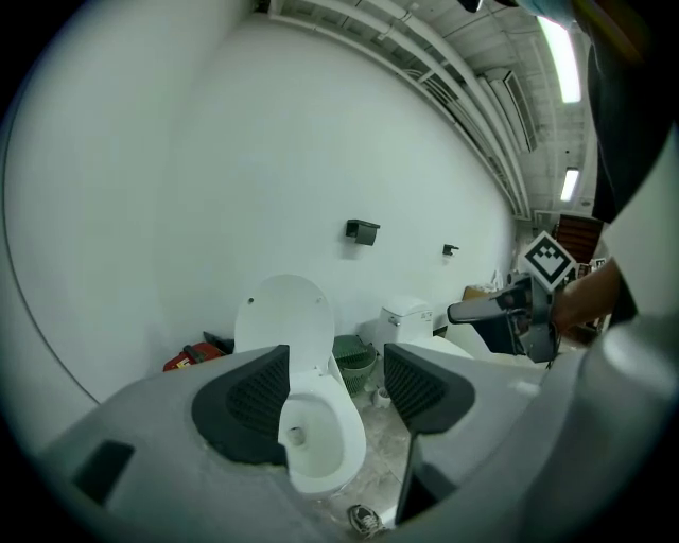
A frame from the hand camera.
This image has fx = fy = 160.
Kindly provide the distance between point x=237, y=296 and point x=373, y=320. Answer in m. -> I'd say 0.997 m.
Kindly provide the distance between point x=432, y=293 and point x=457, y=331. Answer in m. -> I'd say 0.552 m.
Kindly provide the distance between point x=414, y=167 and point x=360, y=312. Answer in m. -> I'd say 1.259 m.
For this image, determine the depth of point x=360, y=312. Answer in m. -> Around 1.167 m.
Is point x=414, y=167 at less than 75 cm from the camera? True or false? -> false
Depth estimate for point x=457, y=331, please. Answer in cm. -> Roughly 149.0 cm.
